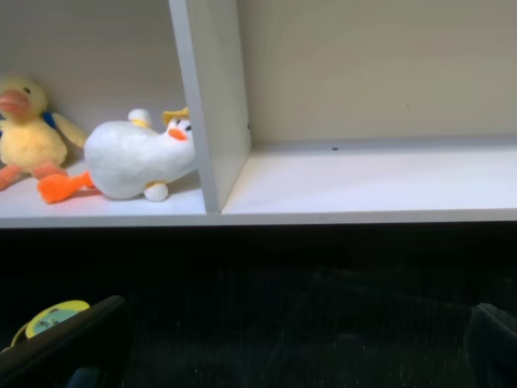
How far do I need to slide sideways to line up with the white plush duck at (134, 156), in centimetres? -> left: 16.9 cm
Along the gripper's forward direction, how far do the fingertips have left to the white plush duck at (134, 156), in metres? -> 0.214 m
